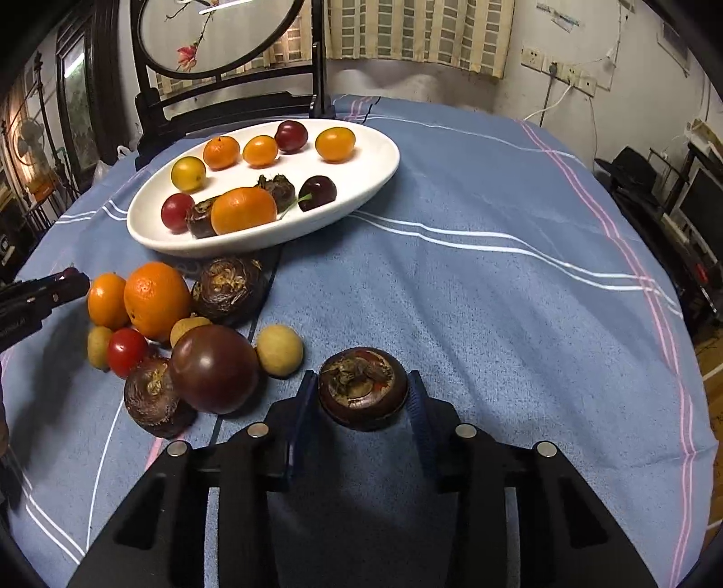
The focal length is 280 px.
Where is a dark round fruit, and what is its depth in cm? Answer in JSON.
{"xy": [214, 364], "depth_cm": 9.3}
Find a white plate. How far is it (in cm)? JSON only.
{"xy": [357, 178], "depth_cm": 23.0}
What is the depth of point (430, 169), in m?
0.26
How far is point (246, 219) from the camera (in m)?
0.15
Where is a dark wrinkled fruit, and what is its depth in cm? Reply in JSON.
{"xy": [229, 288], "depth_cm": 13.3}
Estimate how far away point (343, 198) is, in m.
0.15
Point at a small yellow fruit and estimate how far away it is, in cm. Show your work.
Position in the image: (279, 348)
Edges: (279, 324), (279, 377)
Size in the image = 377 - 324 = 53 px
Physical size ≈ 2.4 cm
Depth = focal length · physical size / size in the image = 280 · 2.4 / 53 = 12.7 cm
